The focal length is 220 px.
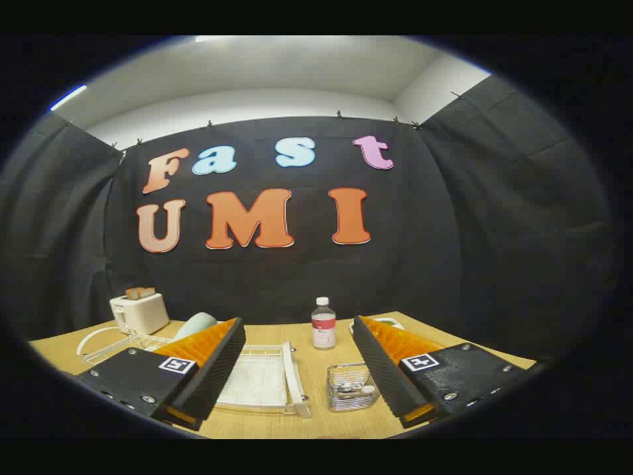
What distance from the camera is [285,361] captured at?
0.254m

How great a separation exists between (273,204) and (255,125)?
471 millimetres

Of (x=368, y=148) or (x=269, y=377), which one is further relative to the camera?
(x=368, y=148)

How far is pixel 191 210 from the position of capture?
76.7 centimetres

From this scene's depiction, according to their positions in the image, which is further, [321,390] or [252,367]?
[252,367]

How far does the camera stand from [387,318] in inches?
25.99

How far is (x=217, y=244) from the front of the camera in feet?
2.493

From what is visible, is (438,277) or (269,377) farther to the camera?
(438,277)

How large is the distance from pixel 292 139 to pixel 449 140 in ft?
2.439

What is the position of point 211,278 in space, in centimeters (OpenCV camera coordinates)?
(-39.9, 17.7, 74.2)

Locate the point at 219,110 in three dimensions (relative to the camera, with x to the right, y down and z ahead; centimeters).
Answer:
(-57.3, -92.9, 102.9)

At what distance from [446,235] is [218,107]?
1.515 metres

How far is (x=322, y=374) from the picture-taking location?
0.373 meters

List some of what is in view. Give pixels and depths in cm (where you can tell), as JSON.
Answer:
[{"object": "white dish rack", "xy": [266, 379], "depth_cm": 33.5}, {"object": "small wire basket", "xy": [351, 388]}, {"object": "white toaster", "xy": [139, 312], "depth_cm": 45.9}, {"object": "pale green plate", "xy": [196, 324]}, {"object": "wooden table", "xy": [326, 421]}, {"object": "clear bottle", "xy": [324, 324]}]

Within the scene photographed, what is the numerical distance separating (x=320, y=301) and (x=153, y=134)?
145.7 centimetres

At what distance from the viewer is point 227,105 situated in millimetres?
1044

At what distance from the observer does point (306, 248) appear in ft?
2.600

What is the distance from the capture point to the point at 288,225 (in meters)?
0.796
